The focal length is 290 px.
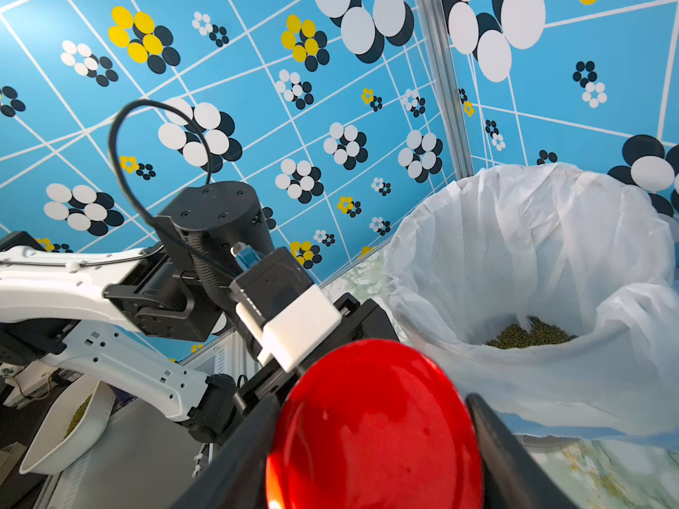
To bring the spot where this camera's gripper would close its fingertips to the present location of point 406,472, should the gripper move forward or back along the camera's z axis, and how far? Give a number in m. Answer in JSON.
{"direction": "back", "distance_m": 0.020}

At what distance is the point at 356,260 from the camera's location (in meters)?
0.820

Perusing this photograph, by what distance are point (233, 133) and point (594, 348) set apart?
2.159 ft

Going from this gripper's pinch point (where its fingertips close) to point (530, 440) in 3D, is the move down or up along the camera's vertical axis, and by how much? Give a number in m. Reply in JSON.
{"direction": "down", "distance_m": 0.174}

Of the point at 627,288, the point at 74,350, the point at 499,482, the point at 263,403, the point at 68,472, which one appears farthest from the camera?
the point at 68,472

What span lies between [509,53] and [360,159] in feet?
1.178

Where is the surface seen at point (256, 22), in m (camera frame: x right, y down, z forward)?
(-0.153, -0.405, 0.539)

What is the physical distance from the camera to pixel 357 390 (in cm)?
8.5

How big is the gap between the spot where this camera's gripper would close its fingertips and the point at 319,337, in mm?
41

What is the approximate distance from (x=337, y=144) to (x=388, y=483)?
0.675 metres

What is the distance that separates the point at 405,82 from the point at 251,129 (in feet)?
1.201

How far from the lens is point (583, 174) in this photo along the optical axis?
0.263 m

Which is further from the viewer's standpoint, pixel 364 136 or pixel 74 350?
pixel 364 136

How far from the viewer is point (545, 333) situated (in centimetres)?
41.3

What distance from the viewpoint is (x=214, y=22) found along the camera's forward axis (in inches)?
20.70

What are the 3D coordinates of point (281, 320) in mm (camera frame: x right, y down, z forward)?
(-25, 27, 129)

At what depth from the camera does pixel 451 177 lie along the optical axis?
804 millimetres

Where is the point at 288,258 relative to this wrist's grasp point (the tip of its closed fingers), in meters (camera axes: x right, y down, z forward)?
(-0.033, -0.047, 0.046)

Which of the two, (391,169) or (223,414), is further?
(391,169)

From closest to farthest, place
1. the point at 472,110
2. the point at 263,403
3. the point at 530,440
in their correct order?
the point at 263,403
the point at 530,440
the point at 472,110

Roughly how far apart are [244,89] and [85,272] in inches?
17.34

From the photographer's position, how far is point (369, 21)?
1.898 feet

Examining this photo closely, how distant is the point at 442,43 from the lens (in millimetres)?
606

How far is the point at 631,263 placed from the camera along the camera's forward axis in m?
0.216

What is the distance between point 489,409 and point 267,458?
0.065m

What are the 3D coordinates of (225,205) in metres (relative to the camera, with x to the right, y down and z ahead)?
(-0.080, -0.033, 0.210)

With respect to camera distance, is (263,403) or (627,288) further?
(627,288)
